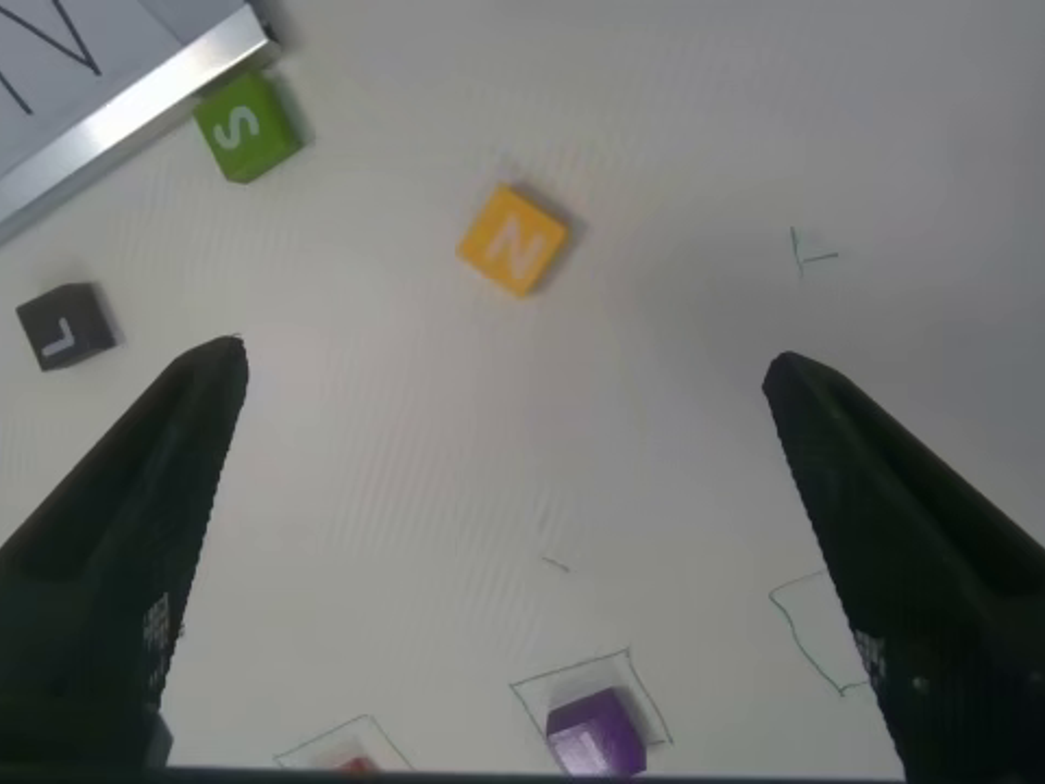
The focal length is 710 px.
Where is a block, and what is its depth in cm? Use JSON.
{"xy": [240, 116], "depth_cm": 26.1}
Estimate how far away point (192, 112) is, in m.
0.278
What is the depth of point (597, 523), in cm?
27.6
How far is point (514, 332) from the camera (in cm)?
27.0
